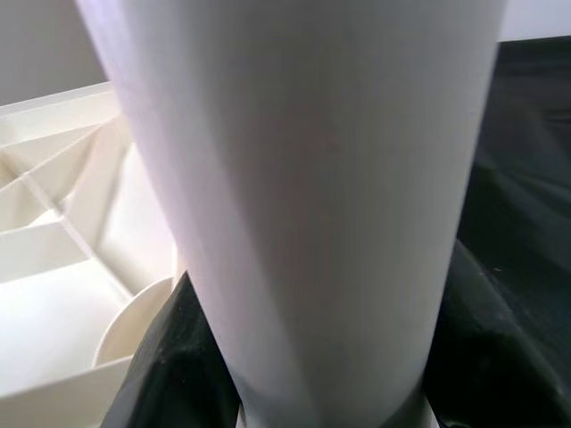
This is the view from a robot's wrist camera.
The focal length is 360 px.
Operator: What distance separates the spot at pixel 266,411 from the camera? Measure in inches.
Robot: 2.4 inches
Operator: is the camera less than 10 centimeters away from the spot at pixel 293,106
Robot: yes
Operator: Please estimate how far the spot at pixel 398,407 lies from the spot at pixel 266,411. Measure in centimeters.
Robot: 2.2 centimeters
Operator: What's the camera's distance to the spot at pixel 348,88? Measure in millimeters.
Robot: 46 millimeters
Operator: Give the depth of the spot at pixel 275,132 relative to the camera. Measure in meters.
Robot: 0.047 meters
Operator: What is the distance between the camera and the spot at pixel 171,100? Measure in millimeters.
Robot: 48 millimeters
